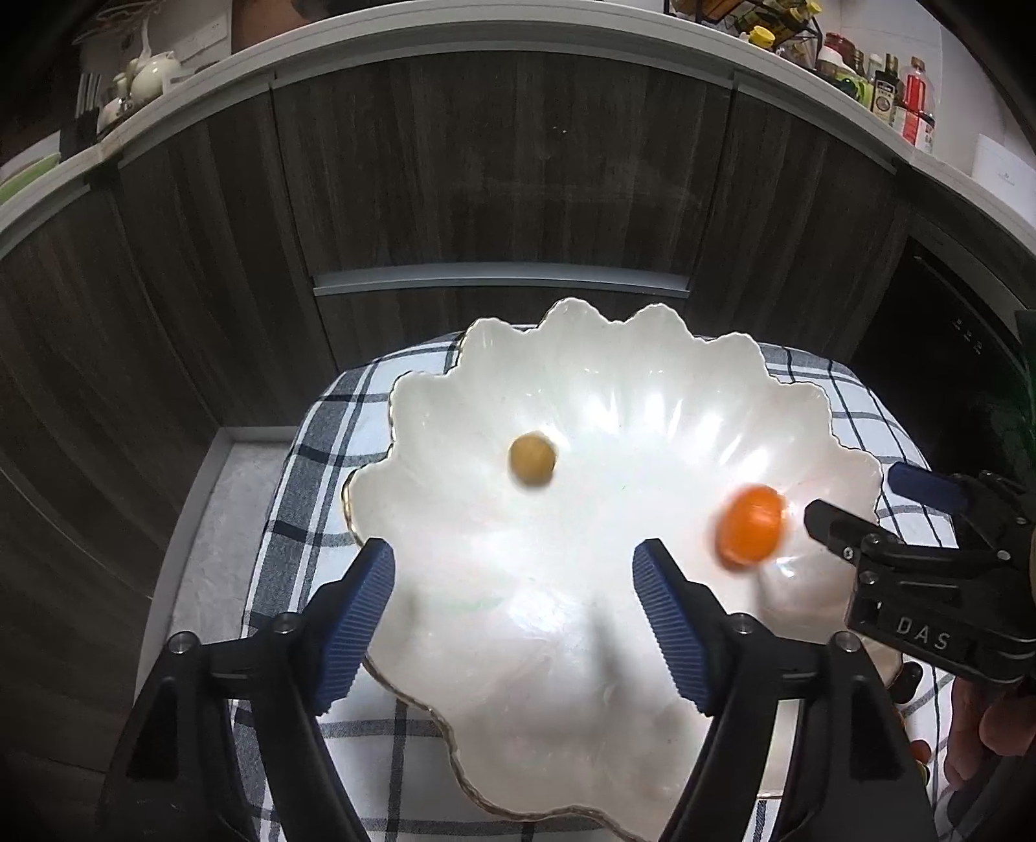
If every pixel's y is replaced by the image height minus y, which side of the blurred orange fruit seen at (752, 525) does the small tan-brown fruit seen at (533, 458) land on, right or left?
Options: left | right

left

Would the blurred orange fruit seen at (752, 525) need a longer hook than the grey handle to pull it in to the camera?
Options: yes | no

no

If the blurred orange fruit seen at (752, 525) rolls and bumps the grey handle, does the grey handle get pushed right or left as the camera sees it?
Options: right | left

left

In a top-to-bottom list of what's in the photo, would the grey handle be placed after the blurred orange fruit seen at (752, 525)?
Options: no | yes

no

